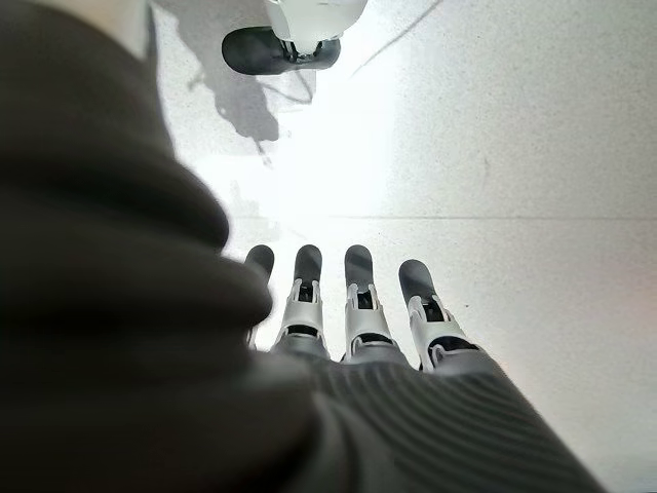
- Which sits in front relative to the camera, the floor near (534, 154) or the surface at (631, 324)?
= floor near (534, 154)
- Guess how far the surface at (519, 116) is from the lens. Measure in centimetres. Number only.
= 50.2
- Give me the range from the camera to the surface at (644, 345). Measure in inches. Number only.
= 25.5
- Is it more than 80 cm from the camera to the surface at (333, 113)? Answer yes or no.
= No.
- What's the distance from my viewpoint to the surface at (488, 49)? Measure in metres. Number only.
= 0.471
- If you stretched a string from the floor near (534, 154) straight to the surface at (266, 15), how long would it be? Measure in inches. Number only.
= 19.5
